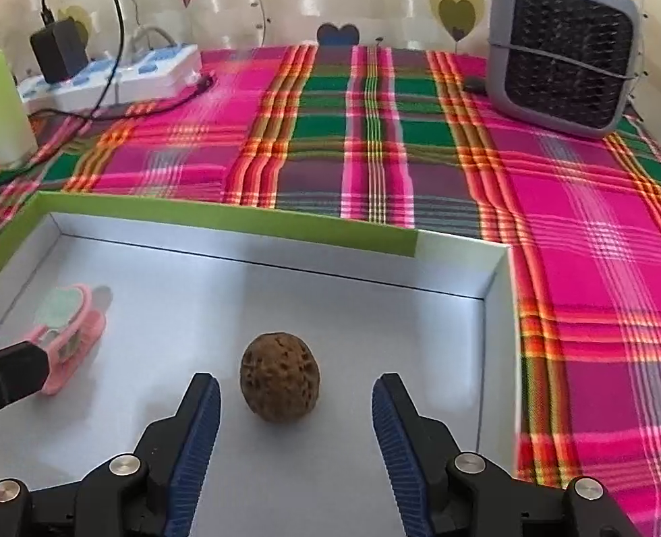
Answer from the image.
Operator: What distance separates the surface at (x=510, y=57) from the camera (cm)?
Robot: 25.3cm
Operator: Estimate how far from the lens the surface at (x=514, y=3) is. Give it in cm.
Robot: 22.4cm
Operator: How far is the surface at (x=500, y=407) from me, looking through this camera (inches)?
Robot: 5.0in
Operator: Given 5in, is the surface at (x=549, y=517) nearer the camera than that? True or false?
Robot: true
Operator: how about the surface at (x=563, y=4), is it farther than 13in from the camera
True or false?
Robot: false
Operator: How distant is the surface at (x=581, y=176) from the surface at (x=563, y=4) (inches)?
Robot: 4.8in
